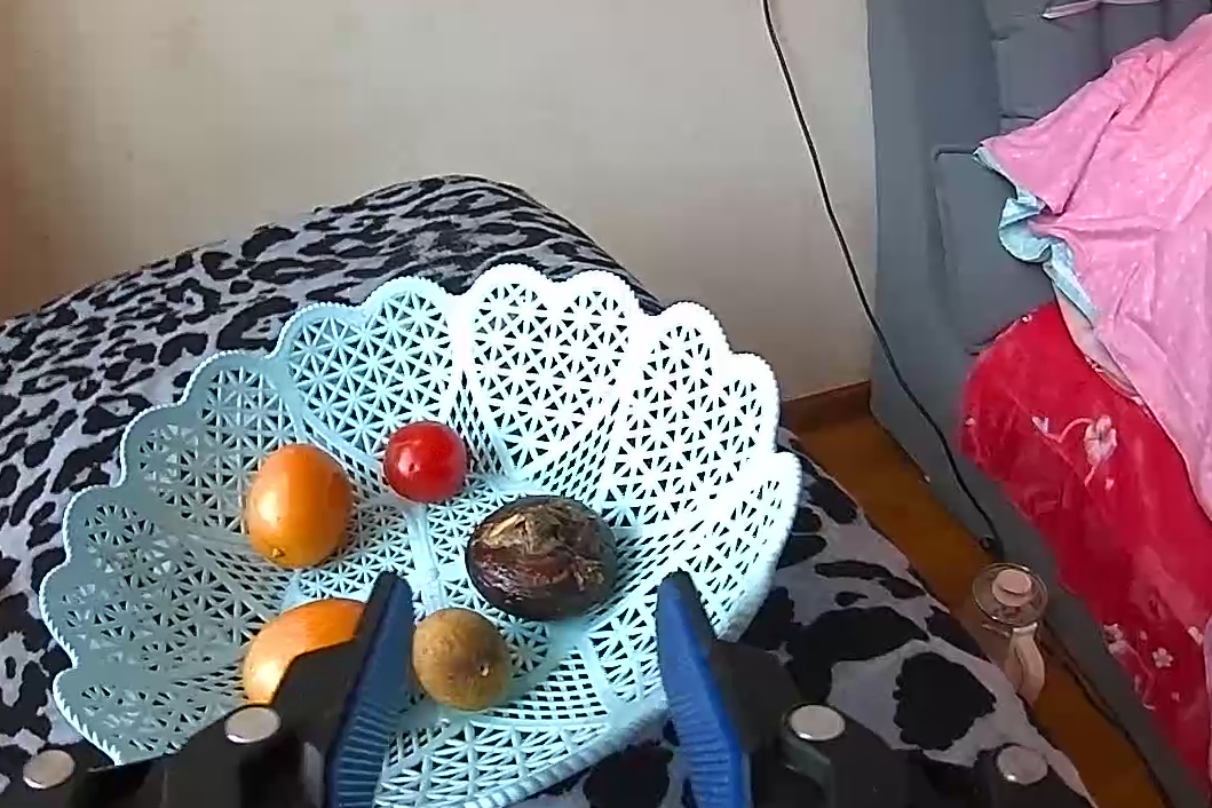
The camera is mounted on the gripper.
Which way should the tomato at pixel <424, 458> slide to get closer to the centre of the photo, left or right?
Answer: right
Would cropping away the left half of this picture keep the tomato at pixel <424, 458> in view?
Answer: no
